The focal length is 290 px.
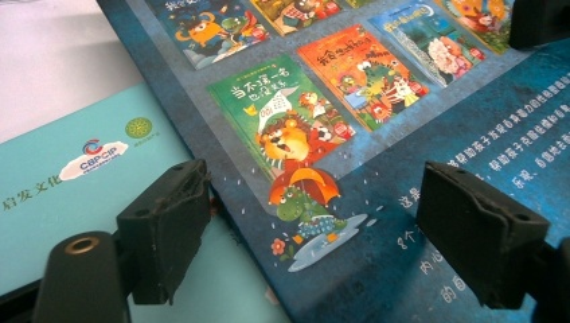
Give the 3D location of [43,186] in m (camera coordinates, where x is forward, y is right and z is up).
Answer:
(0.101, -0.084, -0.008)

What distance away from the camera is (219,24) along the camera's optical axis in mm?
131

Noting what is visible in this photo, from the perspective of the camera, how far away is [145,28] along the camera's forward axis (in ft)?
0.407

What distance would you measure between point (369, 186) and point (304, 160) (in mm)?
23

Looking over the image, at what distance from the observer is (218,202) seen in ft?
0.311

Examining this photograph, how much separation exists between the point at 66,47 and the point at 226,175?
0.141m

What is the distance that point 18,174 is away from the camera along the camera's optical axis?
0.332ft

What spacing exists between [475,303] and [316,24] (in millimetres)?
126

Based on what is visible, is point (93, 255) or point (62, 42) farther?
point (62, 42)

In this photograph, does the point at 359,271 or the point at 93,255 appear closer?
the point at 93,255

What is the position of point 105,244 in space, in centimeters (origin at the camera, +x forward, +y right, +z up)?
(5.8, -3.6, -1.6)

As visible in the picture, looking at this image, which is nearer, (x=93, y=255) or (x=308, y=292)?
(x=93, y=255)

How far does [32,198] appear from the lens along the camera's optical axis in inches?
3.86

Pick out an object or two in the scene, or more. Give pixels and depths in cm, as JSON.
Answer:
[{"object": "teal book", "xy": [66, 175], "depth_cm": 10.3}, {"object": "blue book", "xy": [403, 135], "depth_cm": 10.8}]

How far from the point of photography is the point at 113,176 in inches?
4.15

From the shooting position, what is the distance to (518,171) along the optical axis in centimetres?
10.5

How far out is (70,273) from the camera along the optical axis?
5.1 centimetres
